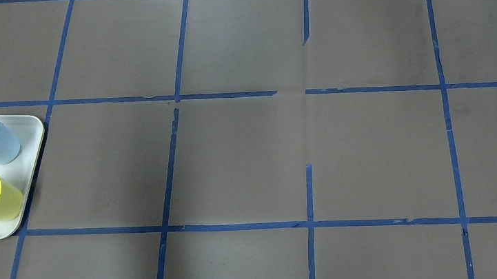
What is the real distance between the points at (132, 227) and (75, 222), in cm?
9.6
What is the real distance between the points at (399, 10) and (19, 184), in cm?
76.1
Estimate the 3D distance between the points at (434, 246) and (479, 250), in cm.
6.8
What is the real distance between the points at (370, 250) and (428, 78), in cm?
32.8
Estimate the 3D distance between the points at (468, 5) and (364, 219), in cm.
47.0
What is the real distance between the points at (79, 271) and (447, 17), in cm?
79.3
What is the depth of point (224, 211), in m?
0.800
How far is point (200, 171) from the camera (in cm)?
83.2
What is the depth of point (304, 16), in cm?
95.1
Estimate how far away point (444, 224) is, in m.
0.773
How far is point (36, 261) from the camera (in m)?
0.782
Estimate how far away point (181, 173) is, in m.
0.832
